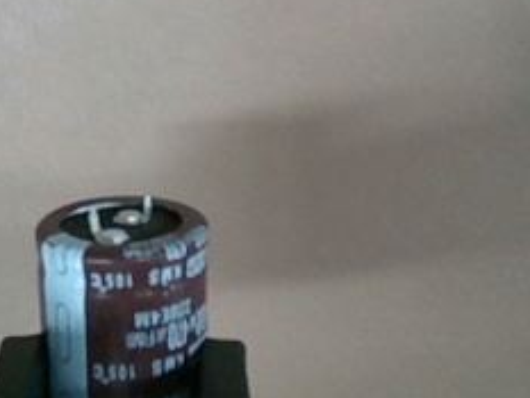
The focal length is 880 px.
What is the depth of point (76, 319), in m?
0.142
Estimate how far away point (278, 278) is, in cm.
23.8
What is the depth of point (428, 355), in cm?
23.8
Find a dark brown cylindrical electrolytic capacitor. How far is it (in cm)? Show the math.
Position in the image: (126, 342)
Endpoints: (46, 347), (201, 347)
Span in pixels = 201 - 46 = 155 px
Actual span ≈ 2.6 cm
Distance from the camera = focal length · actual span / span in pixels = 880 · 2.6 / 155 = 14.8 cm
